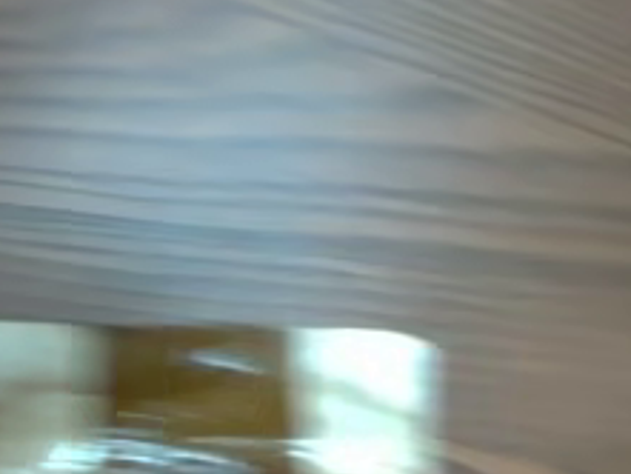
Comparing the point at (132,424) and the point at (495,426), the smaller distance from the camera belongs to the point at (132,424).
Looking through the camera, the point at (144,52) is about 0.286m away.
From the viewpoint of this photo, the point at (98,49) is 0.281m away.
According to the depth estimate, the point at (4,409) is 0.273m from the camera.
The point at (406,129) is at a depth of 0.315m.
